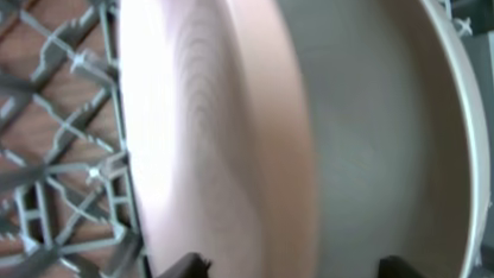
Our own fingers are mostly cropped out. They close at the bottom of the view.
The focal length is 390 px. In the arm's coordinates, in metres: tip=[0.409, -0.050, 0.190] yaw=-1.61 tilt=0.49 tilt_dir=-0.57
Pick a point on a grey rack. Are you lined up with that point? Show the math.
Grey rack: at (0, 206)
Spot straight below the gripper: (224, 178)
Offset right in the image ≈ -0.139 m
Offset up in the image ≈ -0.013 m
Image right, in the arm's axes = (cos(yaw), sin(yaw)) = (cos(-1.61), sin(-1.61)) = (-0.039, -0.999)
Image up, in the arm's axes = (-sin(yaw), cos(yaw)) = (0.999, -0.039)
Move = offset right · image right + offset up · image up = -0.139 · (-0.039, -0.999) + (-0.013) · (0.999, -0.039) = (-0.008, 0.139) m
Target = tip + move = (0.409, -0.050) + (-0.008, 0.139) = (0.401, 0.089) m
Distance to move = √((-0.008)² + 0.139²) = 0.139 m
Lined up (within 0.02 m)? 0.139 ≥ 0.02, so no
